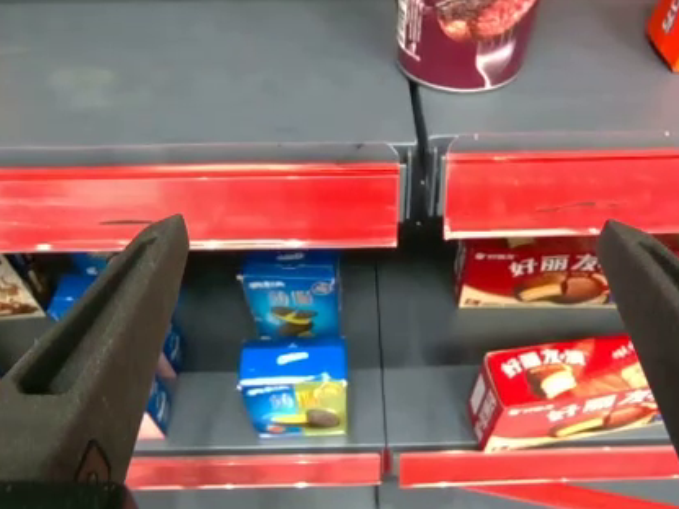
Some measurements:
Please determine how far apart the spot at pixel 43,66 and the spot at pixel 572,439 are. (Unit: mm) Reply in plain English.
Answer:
Measured in 3D, the distance from the spot at pixel 43,66 to the spot at pixel 572,439 is 570 mm.
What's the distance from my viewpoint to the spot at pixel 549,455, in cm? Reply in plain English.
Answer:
The spot at pixel 549,455 appears at a camera distance of 56 cm.
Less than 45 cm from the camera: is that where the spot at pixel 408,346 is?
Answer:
no
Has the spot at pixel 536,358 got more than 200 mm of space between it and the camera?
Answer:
yes
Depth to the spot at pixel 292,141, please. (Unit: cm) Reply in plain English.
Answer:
In this image, the depth of the spot at pixel 292,141 is roughly 25 cm.
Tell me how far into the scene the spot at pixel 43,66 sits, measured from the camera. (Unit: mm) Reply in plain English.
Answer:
The spot at pixel 43,66 appears at a camera distance of 292 mm.
